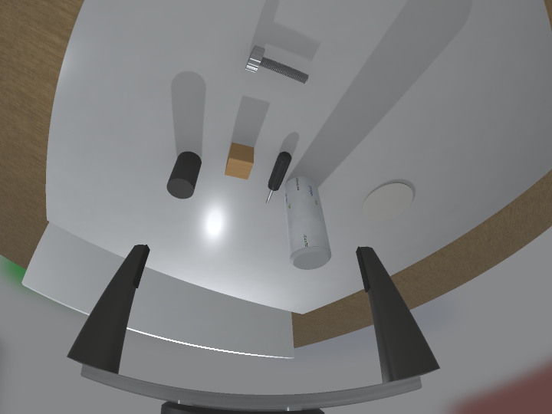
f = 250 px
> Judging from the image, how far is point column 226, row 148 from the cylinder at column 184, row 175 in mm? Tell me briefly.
About 72 millimetres, straight-line.
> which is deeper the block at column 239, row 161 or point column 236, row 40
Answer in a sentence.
The farther one is the block at column 239, row 161.
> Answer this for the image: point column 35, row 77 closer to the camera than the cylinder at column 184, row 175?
no
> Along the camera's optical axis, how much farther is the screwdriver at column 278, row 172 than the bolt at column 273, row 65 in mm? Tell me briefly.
By about 113 millimetres.
